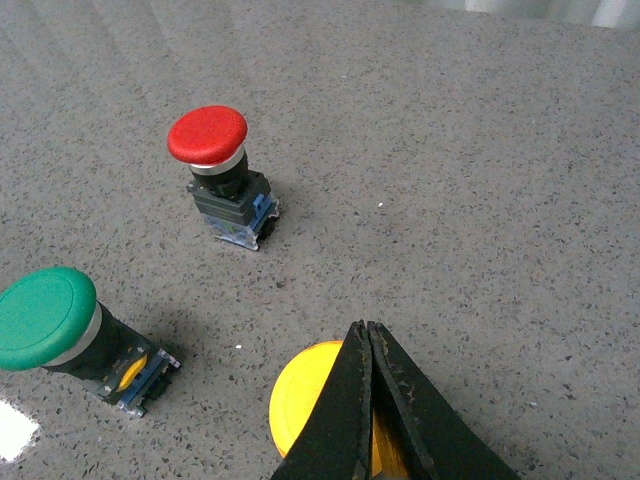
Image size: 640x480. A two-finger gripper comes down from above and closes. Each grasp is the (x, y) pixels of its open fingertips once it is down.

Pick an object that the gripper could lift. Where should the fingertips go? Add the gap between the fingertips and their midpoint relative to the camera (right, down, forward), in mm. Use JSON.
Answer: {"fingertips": [[167, 193], [276, 153]], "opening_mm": 61, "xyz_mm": [-51, -38, 210]}

